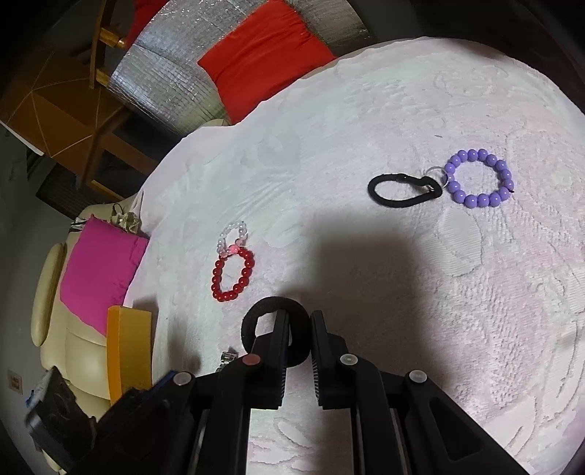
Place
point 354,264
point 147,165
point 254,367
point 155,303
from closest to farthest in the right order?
point 254,367 < point 354,264 < point 155,303 < point 147,165

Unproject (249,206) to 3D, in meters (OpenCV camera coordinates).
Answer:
(-0.056, -0.061, 0.263)

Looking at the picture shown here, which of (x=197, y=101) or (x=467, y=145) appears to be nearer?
(x=467, y=145)

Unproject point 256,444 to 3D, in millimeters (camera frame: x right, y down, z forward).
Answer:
(-34, 159, 140)

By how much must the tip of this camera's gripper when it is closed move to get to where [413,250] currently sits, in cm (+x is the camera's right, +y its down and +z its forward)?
(7.7, -4.1, 0.6)

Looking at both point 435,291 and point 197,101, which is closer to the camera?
point 435,291

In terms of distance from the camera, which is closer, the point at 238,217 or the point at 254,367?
the point at 254,367

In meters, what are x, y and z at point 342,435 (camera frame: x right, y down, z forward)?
(0.030, 0.115, 0.109)

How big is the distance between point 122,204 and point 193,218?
2.767ft

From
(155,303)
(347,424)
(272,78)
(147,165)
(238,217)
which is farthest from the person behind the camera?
(147,165)

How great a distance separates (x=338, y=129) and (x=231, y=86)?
61.6 centimetres

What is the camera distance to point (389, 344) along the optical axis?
120 millimetres

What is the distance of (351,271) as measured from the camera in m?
0.156

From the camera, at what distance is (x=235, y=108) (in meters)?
0.604

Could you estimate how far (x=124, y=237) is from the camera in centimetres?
60.3

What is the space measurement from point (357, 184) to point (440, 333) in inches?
5.32

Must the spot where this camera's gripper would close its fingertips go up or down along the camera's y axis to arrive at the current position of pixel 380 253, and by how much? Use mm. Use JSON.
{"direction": "up", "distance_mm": 39}

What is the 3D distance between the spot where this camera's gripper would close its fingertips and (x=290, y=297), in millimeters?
49

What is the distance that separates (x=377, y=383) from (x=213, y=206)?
1.118 ft

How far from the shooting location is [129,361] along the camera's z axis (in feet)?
0.868

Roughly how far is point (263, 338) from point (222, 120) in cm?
77.9

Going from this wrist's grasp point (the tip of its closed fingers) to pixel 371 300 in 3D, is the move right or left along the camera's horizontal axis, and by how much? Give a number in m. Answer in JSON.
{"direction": "right", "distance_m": 0.048}

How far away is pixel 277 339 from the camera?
94mm

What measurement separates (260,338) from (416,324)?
8.9 cm

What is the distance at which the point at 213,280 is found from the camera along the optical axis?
240 millimetres

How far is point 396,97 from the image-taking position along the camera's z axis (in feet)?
0.637

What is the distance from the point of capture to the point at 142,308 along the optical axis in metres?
0.415
